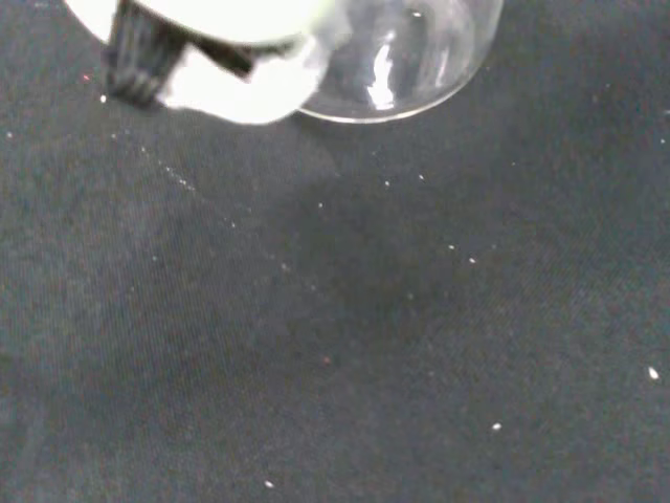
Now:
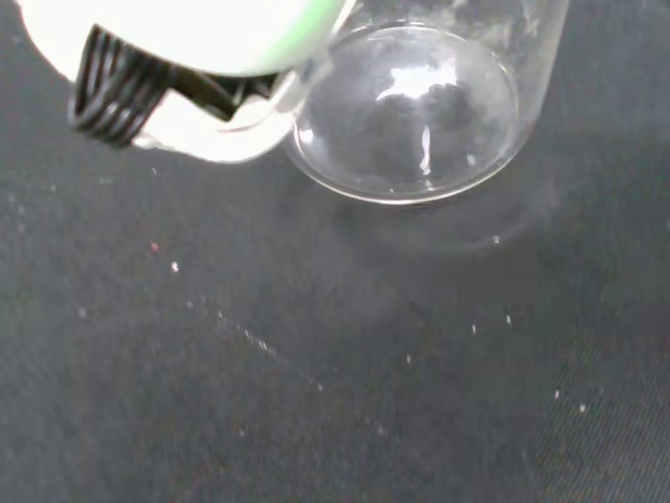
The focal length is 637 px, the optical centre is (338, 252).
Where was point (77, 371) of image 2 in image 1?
[2, 189]
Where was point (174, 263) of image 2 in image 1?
[102, 96]
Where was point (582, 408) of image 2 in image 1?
[472, 260]
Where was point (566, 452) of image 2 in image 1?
[450, 297]
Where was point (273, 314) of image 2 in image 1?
[196, 154]
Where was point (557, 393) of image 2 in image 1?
[452, 247]
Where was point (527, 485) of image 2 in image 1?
[408, 322]
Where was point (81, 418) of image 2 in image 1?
[2, 232]
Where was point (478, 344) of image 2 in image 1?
[388, 197]
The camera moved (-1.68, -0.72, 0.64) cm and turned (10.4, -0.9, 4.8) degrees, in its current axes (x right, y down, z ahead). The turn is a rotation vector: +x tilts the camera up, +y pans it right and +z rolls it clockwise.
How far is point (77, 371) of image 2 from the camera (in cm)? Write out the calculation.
In image 1: (2, 189)
Lens distortion: small
With the camera's turn undone = (2, 189) rotated by (-10.4, 0.9, -4.8) degrees = (15, 333)
Shift in x = 15 - 77 = -62 px
Pixels from centre = 15 - 338 = -323 px
Depth = (focal length · move right - pixels from centre · move ahead) / shift = (637 · (-1.68) - (-323) · 0.64) / (-62) = (-1070.16 - (-206.72)) / (-62) = -863.44 / (-62) = 13.9 cm
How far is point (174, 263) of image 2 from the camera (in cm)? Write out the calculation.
In image 1: (102, 96)
Lens distortion: small
With the camera's turn undone = (102, 96) rotated by (-10.4, 0.9, -4.8) degrees = (112, 234)
Shift in x = 112 - 174 = -62 px
Pixels from centre = 112 - 338 = -226 px
Depth = (focal length · move right - pixels from centre · move ahead) / shift = (637 · (-1.68) - (-226) · 0.64) / (-62) = (-1070.16 - (-144.64)) / (-62) = -925.52 / (-62) = 14.9 cm
